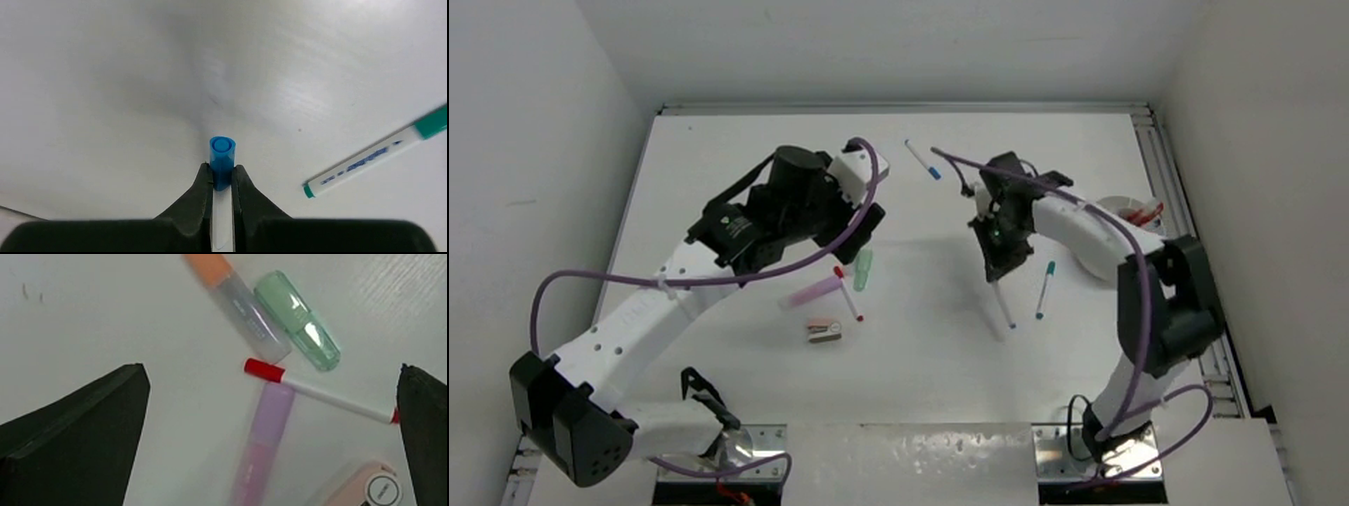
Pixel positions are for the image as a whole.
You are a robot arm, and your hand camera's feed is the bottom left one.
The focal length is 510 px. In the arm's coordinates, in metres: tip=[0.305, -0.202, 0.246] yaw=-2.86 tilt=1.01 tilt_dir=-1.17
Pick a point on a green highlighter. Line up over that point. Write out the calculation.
Green highlighter: at (299, 320)
Spot straight below the gripper: (336, 377)
Gap right in the picture ≈ -0.025 m
Gap up in the picture ≈ 0.043 m
Picture right, in the arm's axes = (cos(yaw), sin(yaw)) = (cos(-2.86), sin(-2.86)) = (-0.961, -0.278)
Picture up, in the arm's axes = (-sin(yaw), cos(yaw)) = (0.278, -0.961)
Move = gap right × picture right + gap up × picture up = -0.025 × (-0.961, -0.278) + 0.043 × (0.278, -0.961) = (0.036, -0.034) m
Goal = tip + move = (0.305, -0.202) + (0.036, -0.034) = (0.341, -0.236) m
Length of the move = √(0.036² + (-0.034)²) = 0.050 m
Lined up before moving (within 0.02 m)? 0.050 ≥ 0.02, so no
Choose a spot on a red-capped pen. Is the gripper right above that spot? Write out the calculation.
Red-capped pen: at (319, 389)
Spot straight below the gripper: (336, 377)
Gap right in the picture ≈ -0.013 m
Gap up in the picture ≈ -0.009 m
Picture right, in the arm's axes = (cos(yaw), sin(yaw)) = (cos(-2.86), sin(-2.86)) = (-0.961, -0.278)
Picture up, in the arm's axes = (-sin(yaw), cos(yaw)) = (0.278, -0.961)
Move = gap right × picture right + gap up × picture up = -0.013 × (-0.961, -0.278) + (-0.009) × (0.278, -0.961) = (0.010, 0.012) m
Goal = tip + move = (0.305, -0.202) + (0.010, 0.012) = (0.315, -0.190) m
Length of the move = √(0.010² + 0.012²) = 0.016 m
Lined up (within 0.02 m)? 0.016 < 0.02, so yes
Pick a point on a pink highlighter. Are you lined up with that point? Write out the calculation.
Pink highlighter: at (259, 450)
Spot straight below the gripper: (336, 377)
Gap right in the picture ≈ -0.060 m
Gap up in the picture ≈ -0.054 m
Picture right, in the arm's axes = (cos(yaw), sin(yaw)) = (cos(-2.86), sin(-2.86)) = (-0.961, -0.278)
Picture up, in the arm's axes = (-sin(yaw), cos(yaw)) = (0.278, -0.961)
Move = gap right × picture right + gap up × picture up = -0.060 × (-0.961, -0.278) + (-0.054) × (0.278, -0.961) = (0.043, 0.069) m
Goal = tip + move = (0.305, -0.202) + (0.043, 0.069) = (0.348, -0.133) m
Length of the move = √(0.043² + 0.069²) = 0.081 m
Lined up (within 0.02 m)? 0.081 ≥ 0.02, so no
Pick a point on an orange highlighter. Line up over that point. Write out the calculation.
Orange highlighter: at (220, 274)
Spot straight below the gripper: (336, 377)
Gap right in the picture ≈ -0.085 m
Gap up in the picture ≈ 0.078 m
Picture right, in the arm's axes = (cos(yaw), sin(yaw)) = (cos(-2.86), sin(-2.86)) = (-0.961, -0.278)
Picture up, in the arm's axes = (-sin(yaw), cos(yaw)) = (0.278, -0.961)
Move = gap right × picture right + gap up × picture up = -0.085 × (-0.961, -0.278) + 0.078 × (0.278, -0.961) = (0.103, -0.051) m
Goal = tip + move = (0.305, -0.202) + (0.103, -0.051) = (0.408, -0.253) m
Length of the move = √(0.103² + (-0.051)²) = 0.115 m
Lined up before moving (within 0.02 m)? 0.115 ≥ 0.02, so no
